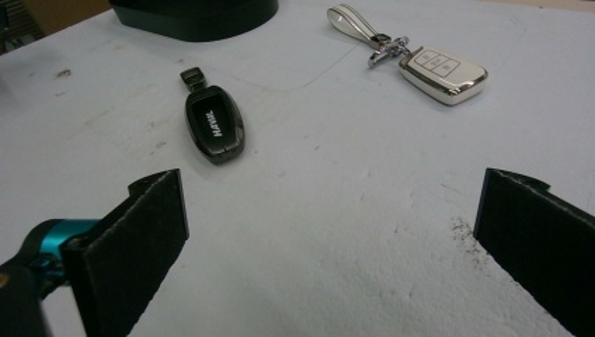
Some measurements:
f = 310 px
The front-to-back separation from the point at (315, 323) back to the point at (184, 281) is 2.1cm.
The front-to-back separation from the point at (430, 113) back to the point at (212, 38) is 13.9cm.
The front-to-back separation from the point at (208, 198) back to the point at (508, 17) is 10.9cm.
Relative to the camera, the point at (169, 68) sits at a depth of 33.1cm.
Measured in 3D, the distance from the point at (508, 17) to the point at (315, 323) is 34.1cm.
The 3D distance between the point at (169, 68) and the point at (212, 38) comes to 6.7cm.
